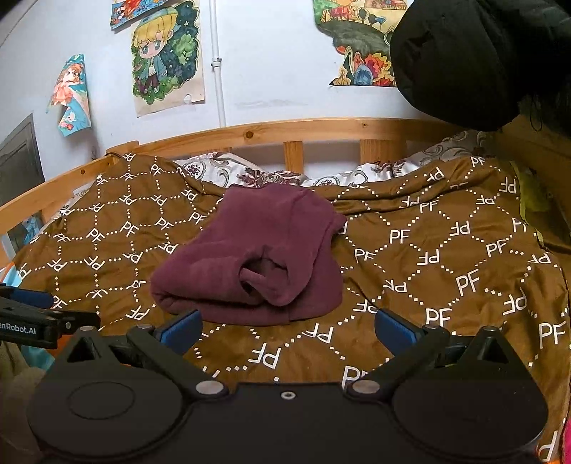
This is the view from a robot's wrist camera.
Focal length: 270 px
I need to know which is nearer the camera, the surface at (x=297, y=166) or the surface at (x=127, y=196).
Going with the surface at (x=127, y=196).
What distance separates the surface at (x=372, y=38) from the camera?
It's 51.1 cm away.
distance camera the surface at (x=505, y=140)
The surface at (x=505, y=140) sits about 40.7 cm away.
Which is the closer of the two, the surface at (x=450, y=448) or the surface at (x=327, y=102)?
It's the surface at (x=450, y=448).
